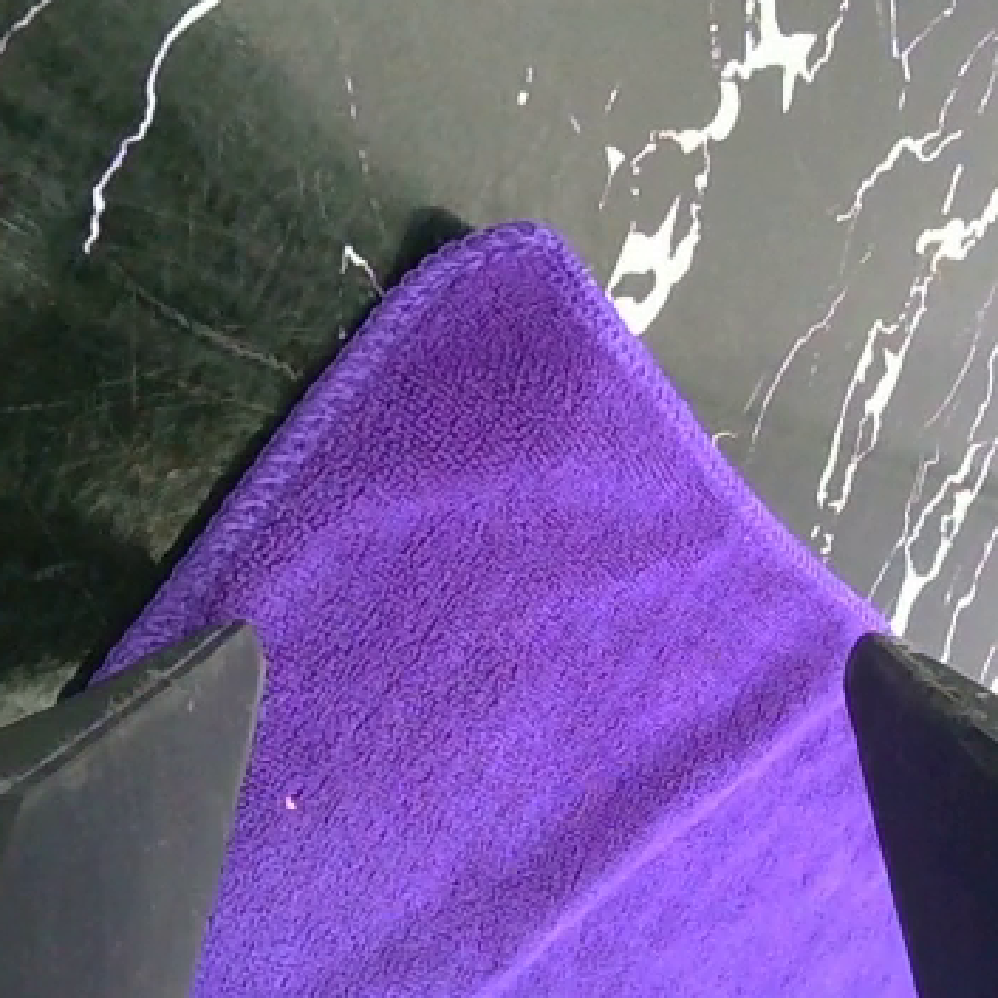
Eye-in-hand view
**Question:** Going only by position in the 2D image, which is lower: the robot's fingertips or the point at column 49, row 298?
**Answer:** The robot's fingertips are lower in the 2D image.

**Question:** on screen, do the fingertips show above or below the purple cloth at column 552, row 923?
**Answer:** In the shot, the fingertips are above the purple cloth at column 552, row 923.

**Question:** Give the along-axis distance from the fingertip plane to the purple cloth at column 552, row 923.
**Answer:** Around 0.5 cm forward.

